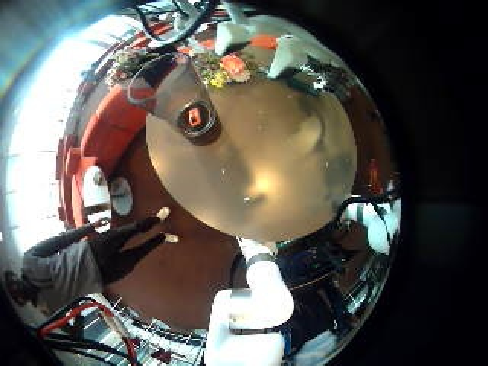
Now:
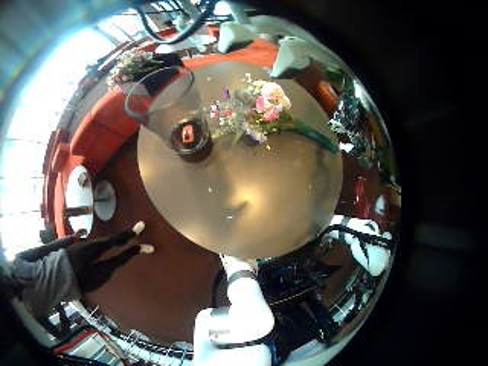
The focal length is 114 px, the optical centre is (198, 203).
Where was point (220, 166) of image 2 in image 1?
[231, 148]
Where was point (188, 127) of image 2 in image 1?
[194, 110]
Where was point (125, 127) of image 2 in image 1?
[132, 123]
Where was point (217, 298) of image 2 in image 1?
[235, 283]
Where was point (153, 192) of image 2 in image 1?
[167, 181]
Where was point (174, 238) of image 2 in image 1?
[195, 226]
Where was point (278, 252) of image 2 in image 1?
[297, 234]
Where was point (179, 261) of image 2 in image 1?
[198, 249]
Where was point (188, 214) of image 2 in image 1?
[203, 198]
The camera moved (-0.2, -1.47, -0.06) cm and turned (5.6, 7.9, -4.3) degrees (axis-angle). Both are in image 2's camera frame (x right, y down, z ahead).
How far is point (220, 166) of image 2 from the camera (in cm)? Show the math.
Same point in image 1: (231, 148)
Lens distortion: small
With the camera's turn undone = (231, 148) rotated by (-5.6, -7.9, 4.3) degrees = (217, 164)
Disparity in x = 217 - 220 = -3 px, too small to triangulate
Depth ≈ 34.9 cm
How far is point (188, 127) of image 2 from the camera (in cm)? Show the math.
Same point in image 1: (194, 110)
Lens distortion: too large to triangulate
Depth ≈ 18.2 cm
